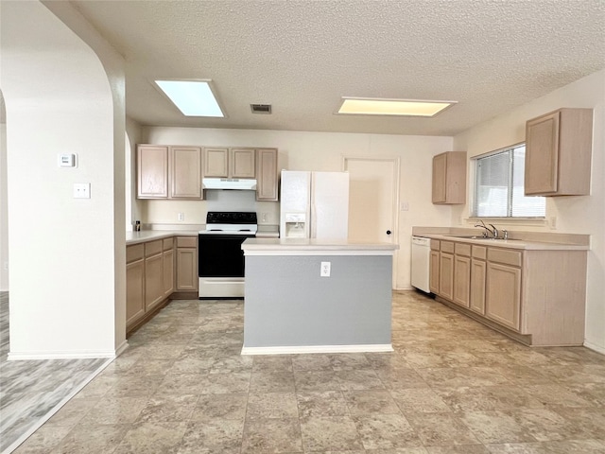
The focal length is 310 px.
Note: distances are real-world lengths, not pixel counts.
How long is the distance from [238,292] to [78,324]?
2.03 metres

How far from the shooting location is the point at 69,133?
92.1 inches

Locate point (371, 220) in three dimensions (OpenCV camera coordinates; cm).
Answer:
(109, -10, 493)

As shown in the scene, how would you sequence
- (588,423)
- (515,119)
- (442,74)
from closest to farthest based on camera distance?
(588,423) → (442,74) → (515,119)

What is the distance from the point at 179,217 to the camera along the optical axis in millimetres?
4676

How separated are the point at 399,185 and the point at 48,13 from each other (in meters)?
4.33

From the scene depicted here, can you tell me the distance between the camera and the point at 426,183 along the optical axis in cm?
494

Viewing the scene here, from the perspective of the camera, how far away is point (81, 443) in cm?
151

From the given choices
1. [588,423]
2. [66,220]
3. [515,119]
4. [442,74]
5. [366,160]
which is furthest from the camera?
[366,160]

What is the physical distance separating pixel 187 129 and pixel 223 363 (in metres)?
3.55

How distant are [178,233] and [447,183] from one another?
3.88 m

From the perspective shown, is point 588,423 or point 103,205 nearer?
point 588,423

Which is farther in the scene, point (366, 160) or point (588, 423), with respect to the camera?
point (366, 160)

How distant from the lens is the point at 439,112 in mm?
3748

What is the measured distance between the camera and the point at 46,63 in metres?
2.12

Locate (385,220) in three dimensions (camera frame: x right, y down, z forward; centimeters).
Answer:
(131, -10, 495)

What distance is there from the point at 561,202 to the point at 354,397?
278cm

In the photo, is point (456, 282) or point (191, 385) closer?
point (191, 385)

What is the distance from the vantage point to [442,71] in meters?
2.73

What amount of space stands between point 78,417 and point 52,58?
224 cm

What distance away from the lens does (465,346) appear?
108 inches

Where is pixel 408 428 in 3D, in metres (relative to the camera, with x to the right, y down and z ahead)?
(0.56, 1.06, 1.64)

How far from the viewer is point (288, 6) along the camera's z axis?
193cm
